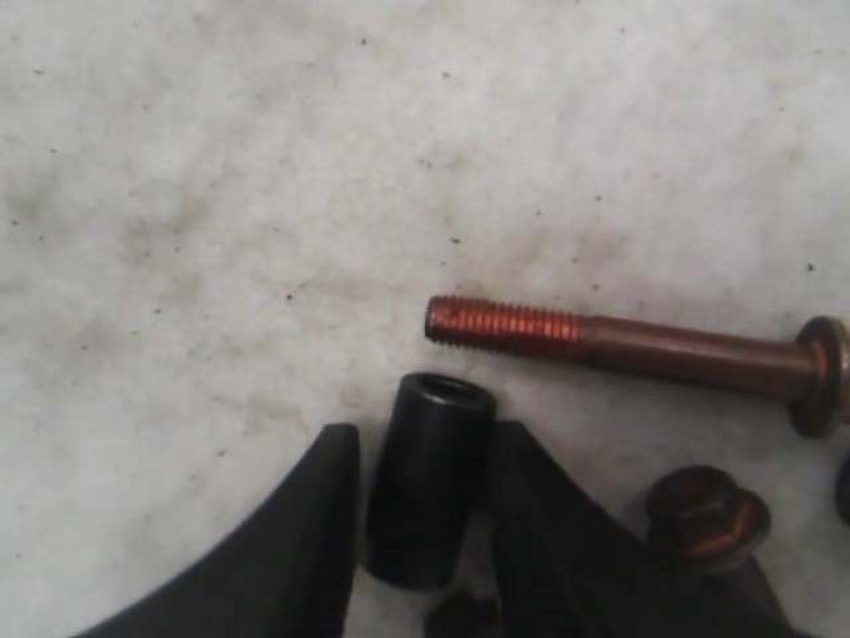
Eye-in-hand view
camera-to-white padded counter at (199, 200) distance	124 millimeters
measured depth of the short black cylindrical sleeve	110 millimeters
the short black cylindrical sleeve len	36 millimeters
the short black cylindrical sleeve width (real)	18 millimeters
